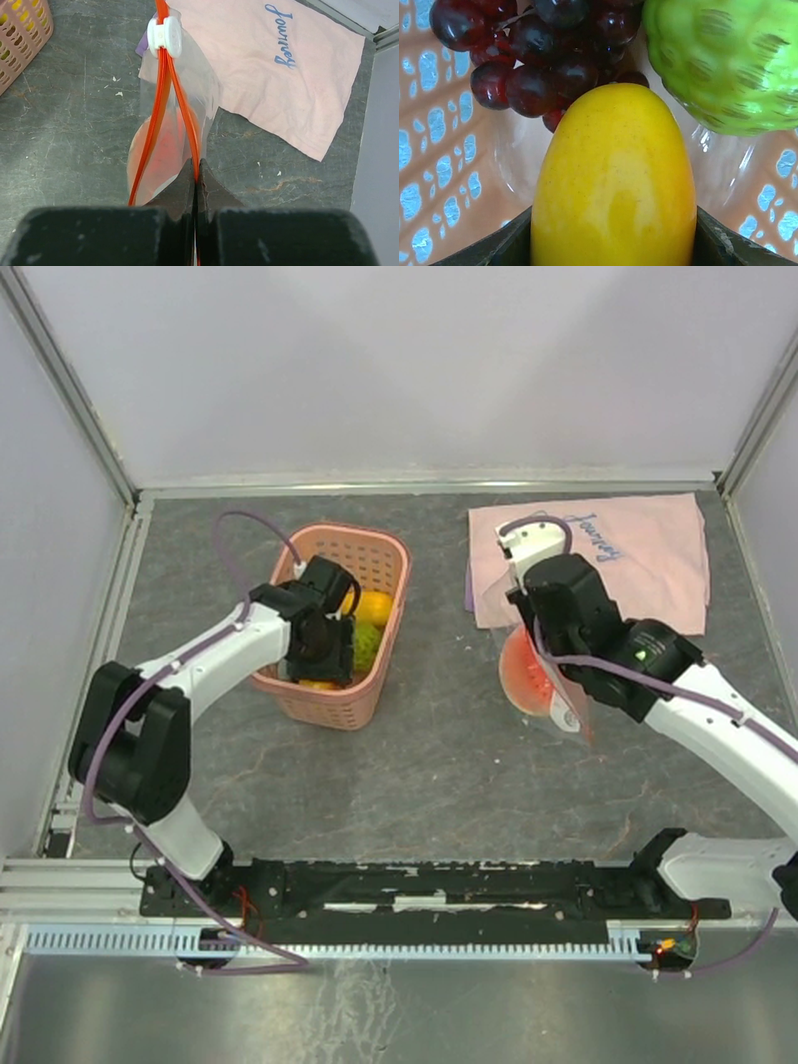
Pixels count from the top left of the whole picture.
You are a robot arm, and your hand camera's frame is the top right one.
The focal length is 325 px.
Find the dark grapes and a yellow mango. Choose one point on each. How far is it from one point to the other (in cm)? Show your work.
Dark grapes: at (538, 43), depth ≈ 10.6 cm
Yellow mango: at (614, 218), depth ≈ 8.7 cm
Offset across the image ≈ 6.0 cm
Depth offset = 10.6 − 8.7 = 1.9 cm
Total distance = √(offset across the image² + depth offset²) = √(6.0² + 1.9²) = 6.3 cm
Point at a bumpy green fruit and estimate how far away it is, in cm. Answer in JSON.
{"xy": [764, 43], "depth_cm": 8.6}
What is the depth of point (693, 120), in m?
0.176
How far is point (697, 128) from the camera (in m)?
0.180
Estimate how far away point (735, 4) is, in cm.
8.6
